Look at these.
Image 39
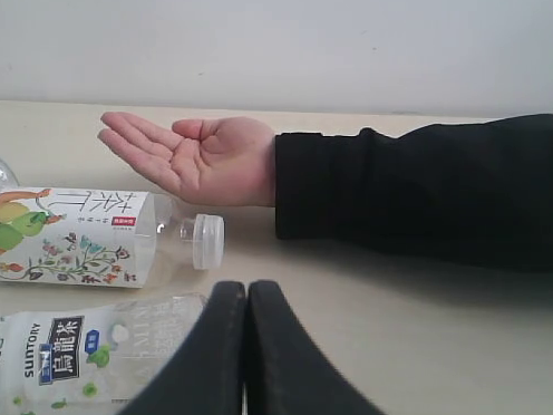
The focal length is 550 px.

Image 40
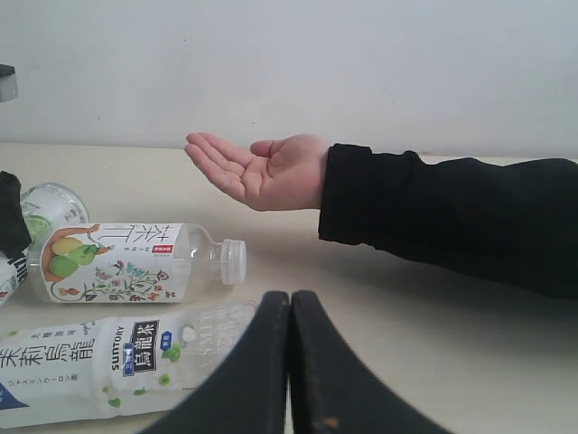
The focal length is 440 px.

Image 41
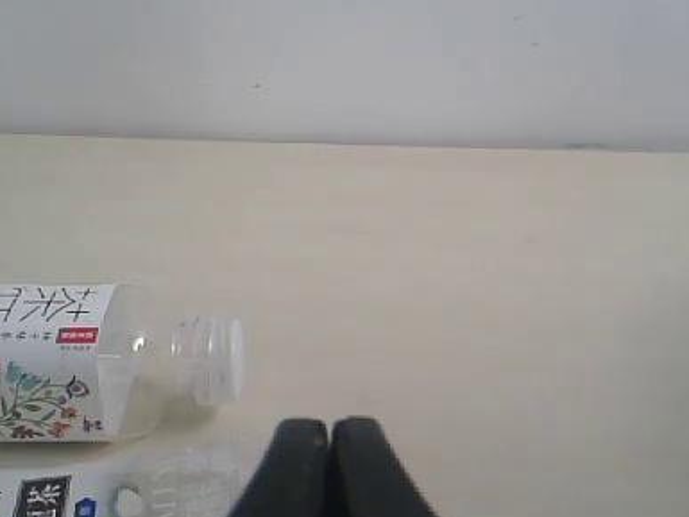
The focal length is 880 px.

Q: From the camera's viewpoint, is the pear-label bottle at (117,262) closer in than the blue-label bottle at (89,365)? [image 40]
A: no
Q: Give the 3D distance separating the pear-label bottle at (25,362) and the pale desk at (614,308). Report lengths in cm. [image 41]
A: They're about 31.1 cm apart.
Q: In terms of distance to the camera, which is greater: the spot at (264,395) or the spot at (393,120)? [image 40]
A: The spot at (393,120) is more distant.
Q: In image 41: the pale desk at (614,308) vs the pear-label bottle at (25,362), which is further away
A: Probably the pale desk.
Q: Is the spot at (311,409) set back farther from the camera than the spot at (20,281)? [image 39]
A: no
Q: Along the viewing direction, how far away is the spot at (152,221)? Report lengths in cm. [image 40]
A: 52.2 cm, roughly.
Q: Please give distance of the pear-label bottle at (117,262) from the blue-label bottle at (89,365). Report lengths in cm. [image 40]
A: approx 10.9 cm
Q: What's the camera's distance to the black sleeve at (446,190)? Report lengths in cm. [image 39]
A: Its depth is about 36.0 cm.
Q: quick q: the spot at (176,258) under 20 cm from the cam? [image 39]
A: no
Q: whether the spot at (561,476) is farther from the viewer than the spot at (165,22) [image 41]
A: no
